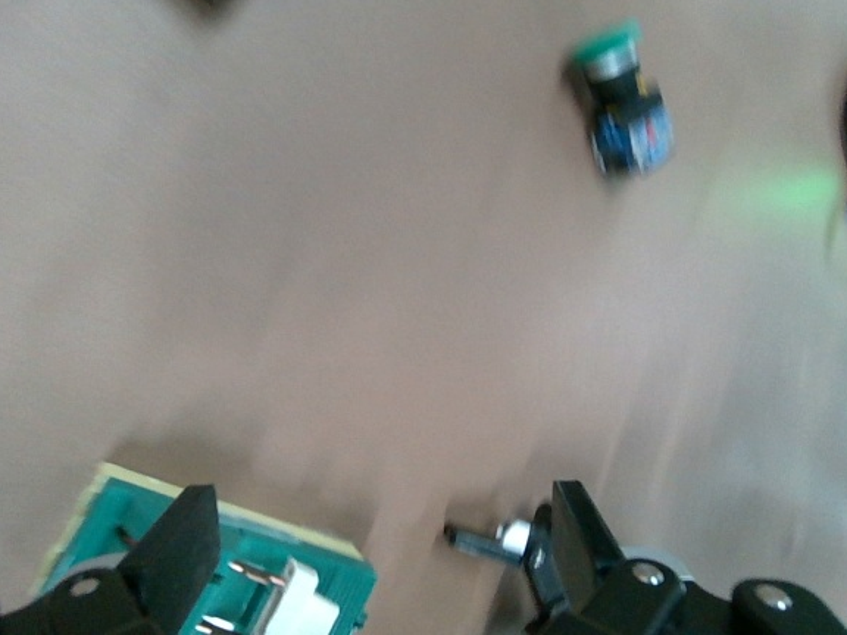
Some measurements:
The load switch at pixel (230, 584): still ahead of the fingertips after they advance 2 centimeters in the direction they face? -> yes
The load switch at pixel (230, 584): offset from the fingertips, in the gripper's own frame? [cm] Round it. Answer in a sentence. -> The fingertips will meet the load switch at pixel (230, 584) after a gripper-frame move of 6 centimeters to the left, 5 centimeters down and 4 centimeters forward.
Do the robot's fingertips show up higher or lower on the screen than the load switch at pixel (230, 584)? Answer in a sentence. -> In the camera image, the robot's fingertips appear higher than the load switch at pixel (230, 584).
